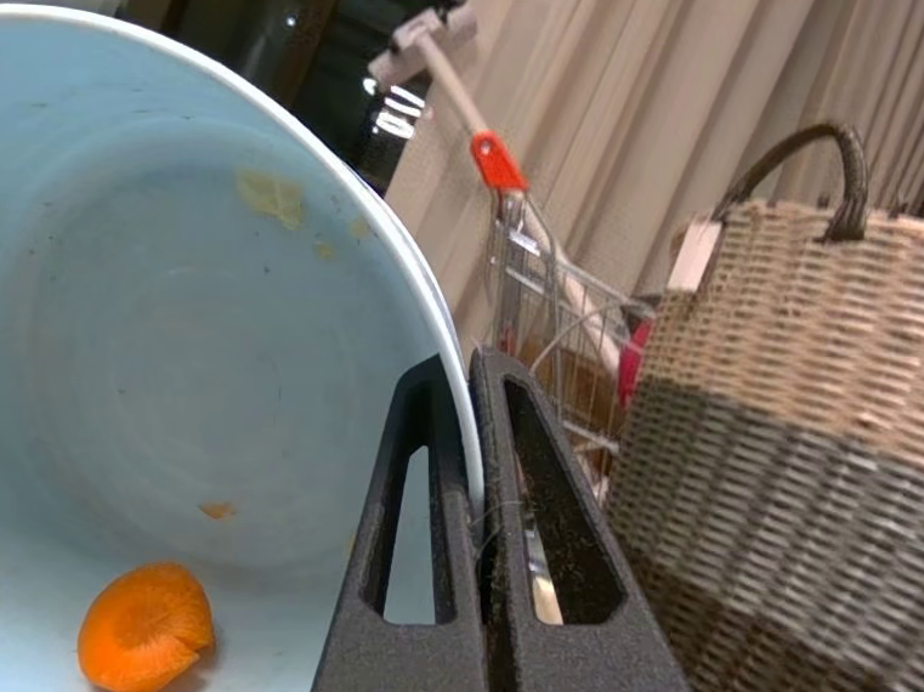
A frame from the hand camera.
The orange slice at 147,627 appears at a camera distance of 14.9 centimeters.
The physical width of the orange slice at 147,627 comes out to 2.6 centimeters.
Between the dish at 47,334 and the orange slice at 147,627, the distance is 6.4 centimeters.
